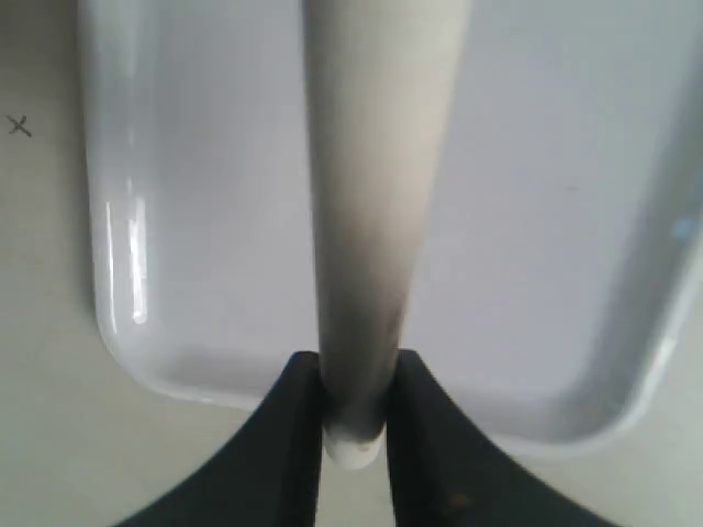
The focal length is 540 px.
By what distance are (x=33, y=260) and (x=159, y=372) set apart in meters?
0.06

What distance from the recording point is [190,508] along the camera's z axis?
0.06 m

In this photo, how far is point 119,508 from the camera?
0.800 ft

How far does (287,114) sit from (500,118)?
0.07m

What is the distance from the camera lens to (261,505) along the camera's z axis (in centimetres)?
6.4

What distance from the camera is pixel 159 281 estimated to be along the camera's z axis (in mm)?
199

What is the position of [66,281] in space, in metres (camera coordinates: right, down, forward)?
(-0.107, 0.015, 0.206)

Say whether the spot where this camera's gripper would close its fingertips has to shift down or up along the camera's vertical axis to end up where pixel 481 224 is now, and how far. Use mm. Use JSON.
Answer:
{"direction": "up", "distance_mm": 39}

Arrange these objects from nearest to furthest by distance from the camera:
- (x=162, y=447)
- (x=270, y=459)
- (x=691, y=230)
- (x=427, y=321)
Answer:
1. (x=270, y=459)
2. (x=691, y=230)
3. (x=427, y=321)
4. (x=162, y=447)

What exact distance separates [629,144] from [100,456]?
23.6cm

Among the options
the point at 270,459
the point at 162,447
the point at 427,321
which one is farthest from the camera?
the point at 162,447

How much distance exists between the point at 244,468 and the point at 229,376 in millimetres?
138

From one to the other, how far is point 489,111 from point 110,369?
173mm

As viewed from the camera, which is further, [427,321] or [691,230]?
[427,321]

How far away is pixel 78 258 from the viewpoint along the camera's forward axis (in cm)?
20.2

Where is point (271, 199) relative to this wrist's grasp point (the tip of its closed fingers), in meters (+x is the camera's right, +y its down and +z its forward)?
(-0.028, -0.048, 0.062)

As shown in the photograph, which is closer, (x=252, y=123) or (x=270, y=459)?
(x=270, y=459)

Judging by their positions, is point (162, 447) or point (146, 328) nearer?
point (146, 328)

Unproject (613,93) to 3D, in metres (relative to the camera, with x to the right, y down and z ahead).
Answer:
(0.075, -0.042, 0.155)

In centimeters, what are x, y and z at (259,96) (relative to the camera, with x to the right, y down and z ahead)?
(-2.8, -4.6, 17.0)

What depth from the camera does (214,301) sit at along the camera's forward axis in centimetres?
19.9

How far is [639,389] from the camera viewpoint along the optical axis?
18.2cm

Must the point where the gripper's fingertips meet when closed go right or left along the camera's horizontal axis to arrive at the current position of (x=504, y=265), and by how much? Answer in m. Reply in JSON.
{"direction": "right", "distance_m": 0.050}

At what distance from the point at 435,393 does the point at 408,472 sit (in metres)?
0.01

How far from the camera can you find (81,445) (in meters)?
0.23

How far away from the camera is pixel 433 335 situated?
0.19m

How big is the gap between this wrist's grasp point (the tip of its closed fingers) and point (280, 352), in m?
0.09
